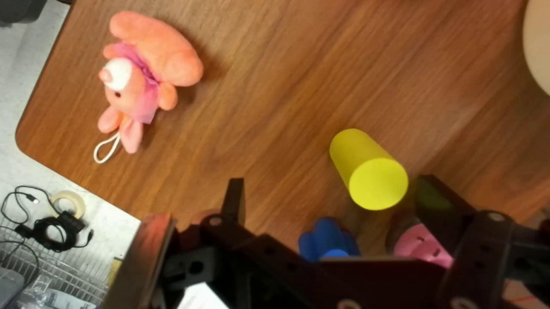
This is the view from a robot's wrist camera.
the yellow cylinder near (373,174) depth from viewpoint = 15.4 centimetres
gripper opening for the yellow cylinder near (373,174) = 2.8 centimetres
